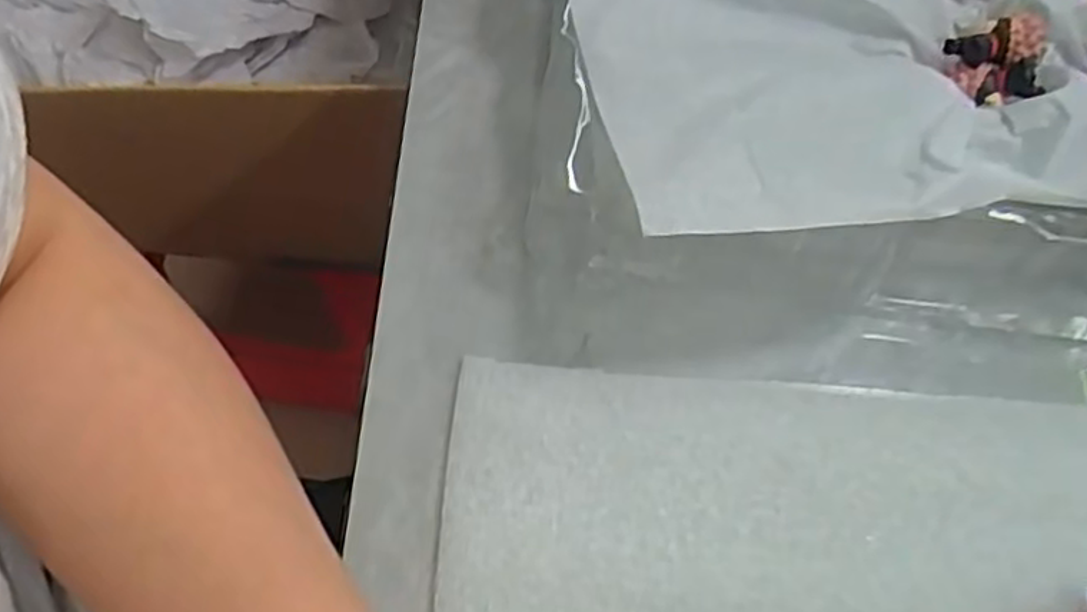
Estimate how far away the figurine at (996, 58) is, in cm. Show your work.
Endpoints: (943, 50), (1048, 50)
Real size ≈ 3.6 cm
Size in the image = 1048 - 943 = 105 px
Focal length ≈ 890 px
Depth = focal length × real size / size in the image = 890 × 3.6 / 105 = 30.5 cm
